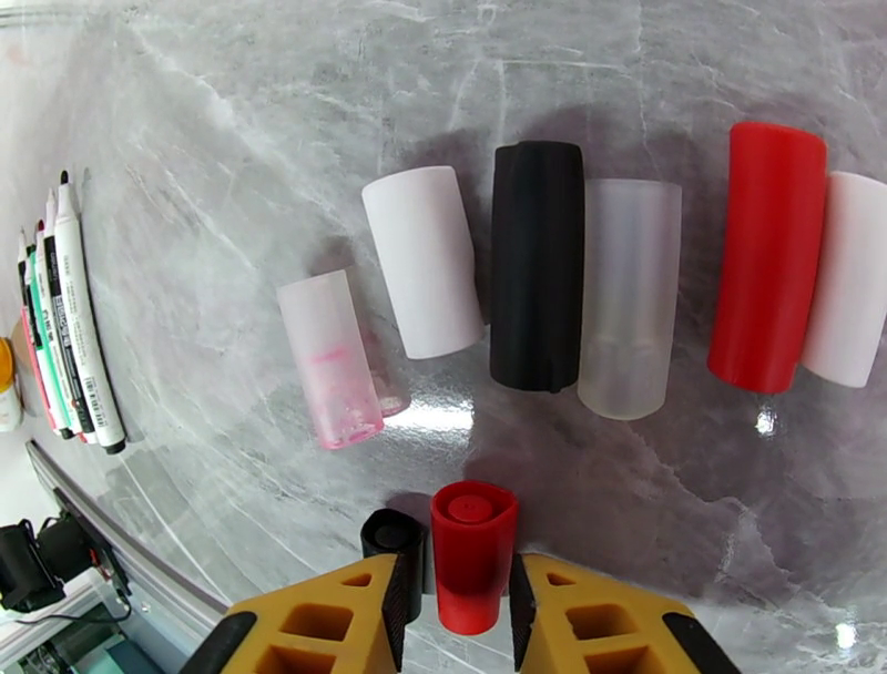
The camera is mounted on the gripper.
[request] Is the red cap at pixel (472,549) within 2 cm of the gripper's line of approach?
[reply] Yes
